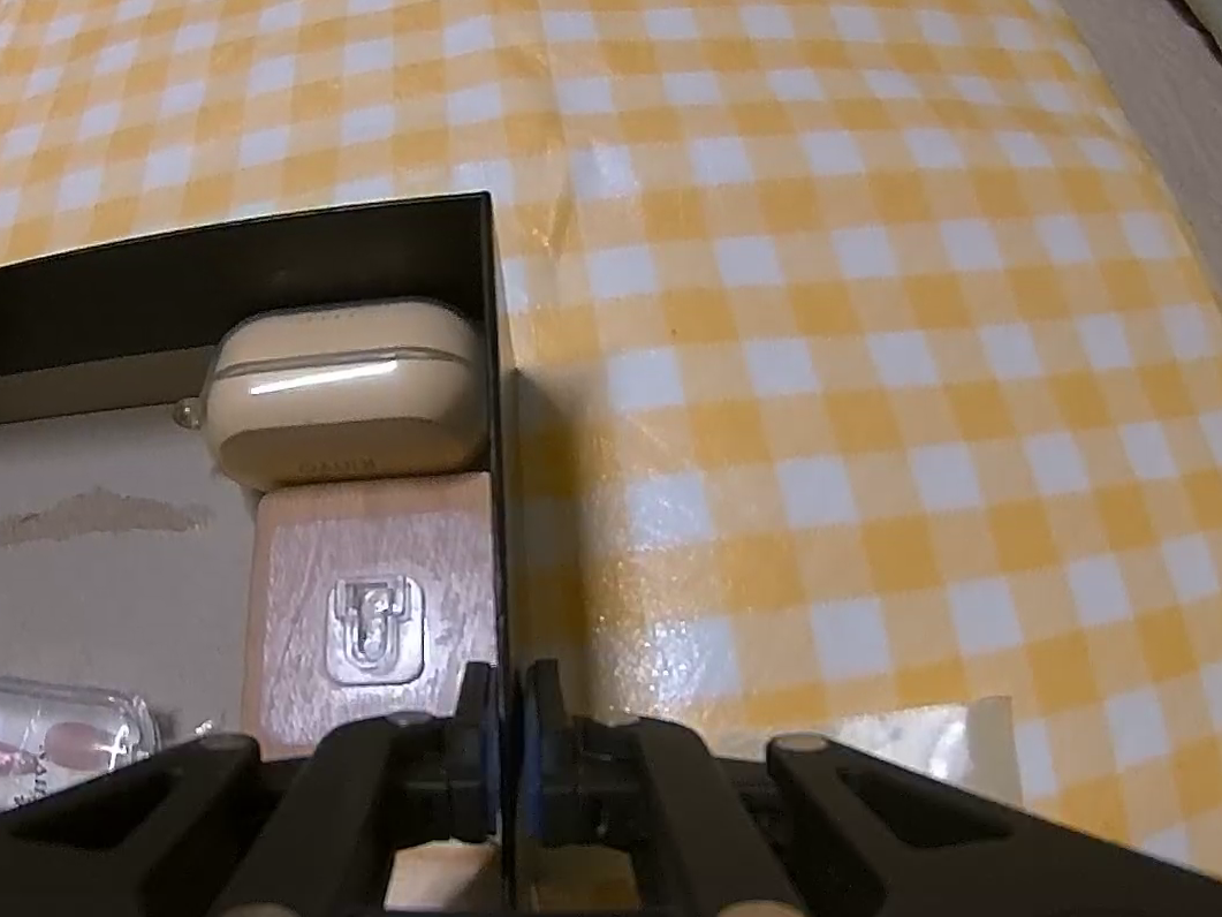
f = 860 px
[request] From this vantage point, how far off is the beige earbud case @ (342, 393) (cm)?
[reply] 19.4 cm
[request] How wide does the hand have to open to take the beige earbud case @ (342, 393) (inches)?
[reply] 1.7 in
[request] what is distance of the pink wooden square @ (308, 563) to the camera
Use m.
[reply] 0.200 m
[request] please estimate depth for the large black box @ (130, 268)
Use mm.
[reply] 196 mm
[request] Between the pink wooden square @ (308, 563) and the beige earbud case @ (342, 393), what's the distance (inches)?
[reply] 1.6 in
